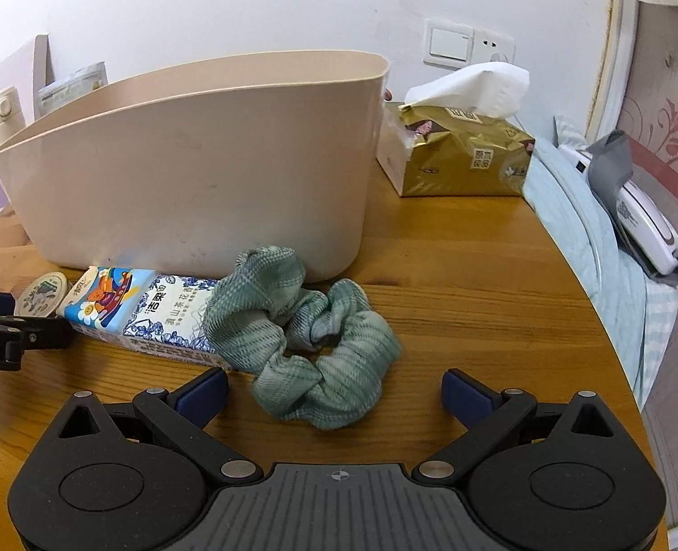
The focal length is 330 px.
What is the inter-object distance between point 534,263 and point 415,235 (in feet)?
0.316

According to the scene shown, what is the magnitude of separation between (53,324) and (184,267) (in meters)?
0.095

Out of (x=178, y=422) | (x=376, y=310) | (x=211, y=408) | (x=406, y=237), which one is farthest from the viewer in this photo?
(x=406, y=237)

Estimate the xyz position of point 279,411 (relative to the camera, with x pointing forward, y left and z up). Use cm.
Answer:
(13.0, 2.5, -5.6)

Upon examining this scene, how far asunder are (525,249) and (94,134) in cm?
29.2

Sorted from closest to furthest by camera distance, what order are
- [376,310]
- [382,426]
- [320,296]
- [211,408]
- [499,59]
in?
1. [211,408]
2. [382,426]
3. [320,296]
4. [376,310]
5. [499,59]

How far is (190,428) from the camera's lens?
6.9 centimetres

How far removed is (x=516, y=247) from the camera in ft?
0.787

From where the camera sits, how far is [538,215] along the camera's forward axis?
0.934ft

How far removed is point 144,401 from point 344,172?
120 mm

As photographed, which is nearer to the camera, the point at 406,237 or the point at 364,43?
the point at 406,237

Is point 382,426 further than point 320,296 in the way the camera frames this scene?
No

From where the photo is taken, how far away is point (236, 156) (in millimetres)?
128

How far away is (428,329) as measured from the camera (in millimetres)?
180

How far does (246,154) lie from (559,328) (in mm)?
204

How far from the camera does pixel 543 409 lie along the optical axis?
7.8cm

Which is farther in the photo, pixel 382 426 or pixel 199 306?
pixel 199 306

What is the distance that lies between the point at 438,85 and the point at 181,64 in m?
0.254

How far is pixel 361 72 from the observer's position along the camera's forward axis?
0.833 feet

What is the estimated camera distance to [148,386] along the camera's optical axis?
0.148 metres

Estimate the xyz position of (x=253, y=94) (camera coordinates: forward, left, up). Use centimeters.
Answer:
(10.9, 3.2, 6.8)

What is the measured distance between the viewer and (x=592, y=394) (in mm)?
75

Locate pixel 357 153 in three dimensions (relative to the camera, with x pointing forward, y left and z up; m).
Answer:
(0.143, -0.008, 0.055)
